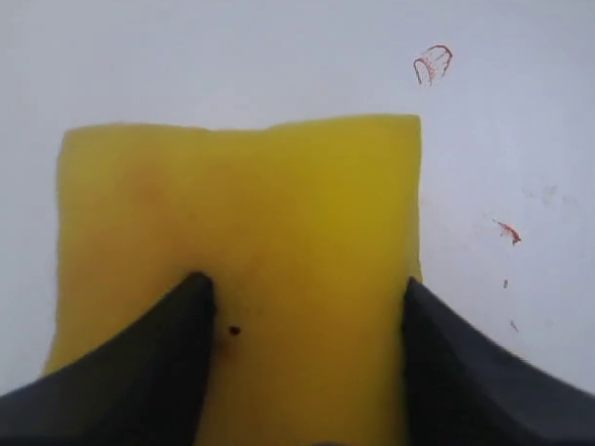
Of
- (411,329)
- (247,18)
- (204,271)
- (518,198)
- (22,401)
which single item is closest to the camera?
(22,401)

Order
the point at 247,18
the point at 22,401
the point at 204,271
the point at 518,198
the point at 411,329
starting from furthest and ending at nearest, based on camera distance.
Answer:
the point at 247,18 → the point at 518,198 → the point at 204,271 → the point at 411,329 → the point at 22,401

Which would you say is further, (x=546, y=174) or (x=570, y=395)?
(x=546, y=174)

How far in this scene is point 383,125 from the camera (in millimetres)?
179

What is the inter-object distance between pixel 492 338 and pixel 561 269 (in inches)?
1.28

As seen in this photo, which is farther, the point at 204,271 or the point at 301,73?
the point at 301,73

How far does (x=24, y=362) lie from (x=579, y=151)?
21.2 cm

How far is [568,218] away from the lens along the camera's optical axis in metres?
0.164

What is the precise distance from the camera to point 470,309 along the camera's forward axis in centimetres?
16.3

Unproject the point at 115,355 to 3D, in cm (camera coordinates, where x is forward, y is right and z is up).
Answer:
(7.9, -2.9, -2.1)

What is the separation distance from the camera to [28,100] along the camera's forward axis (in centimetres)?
20.3

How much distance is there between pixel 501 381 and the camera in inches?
2.85

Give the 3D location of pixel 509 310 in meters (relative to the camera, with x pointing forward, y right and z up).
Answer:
(0.161, 0.069, -0.029)

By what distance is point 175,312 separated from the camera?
95 millimetres

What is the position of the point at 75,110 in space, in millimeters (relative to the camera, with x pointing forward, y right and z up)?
(199, -92, 47)

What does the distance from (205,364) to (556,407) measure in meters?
0.072

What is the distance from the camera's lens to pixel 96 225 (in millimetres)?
130

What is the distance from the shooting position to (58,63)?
20.5cm

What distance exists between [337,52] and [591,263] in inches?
4.63

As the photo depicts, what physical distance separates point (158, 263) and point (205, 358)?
0.029 meters

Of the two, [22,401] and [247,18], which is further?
[247,18]

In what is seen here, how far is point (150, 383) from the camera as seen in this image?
0.074 m
